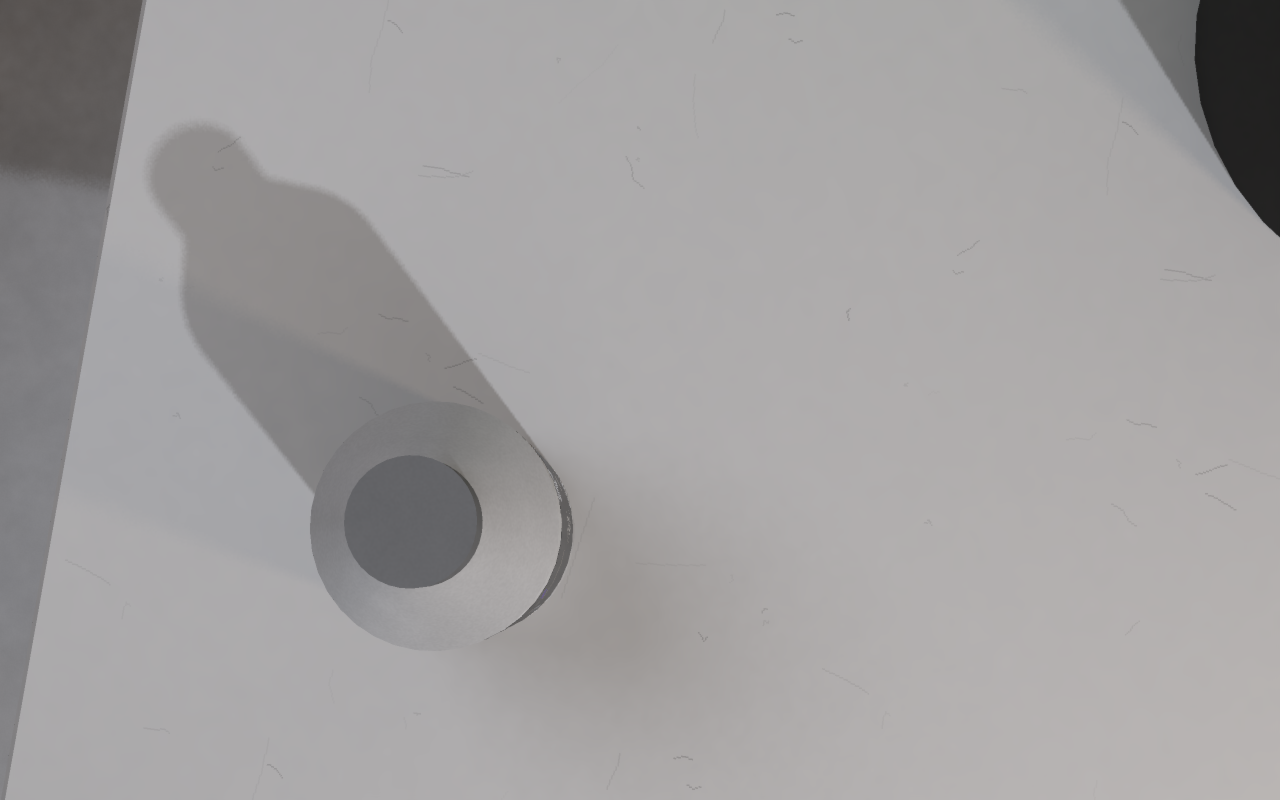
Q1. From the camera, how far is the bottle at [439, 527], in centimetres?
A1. About 36.3cm

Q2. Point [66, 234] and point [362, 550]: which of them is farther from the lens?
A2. Point [66, 234]

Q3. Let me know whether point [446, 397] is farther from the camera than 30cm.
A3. Yes

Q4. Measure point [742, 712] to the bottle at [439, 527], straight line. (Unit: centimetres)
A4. About 16.7cm

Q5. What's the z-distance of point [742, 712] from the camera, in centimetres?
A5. About 49.6cm

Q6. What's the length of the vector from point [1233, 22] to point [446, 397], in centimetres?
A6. About 26.3cm

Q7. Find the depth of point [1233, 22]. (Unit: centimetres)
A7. About 47.9cm

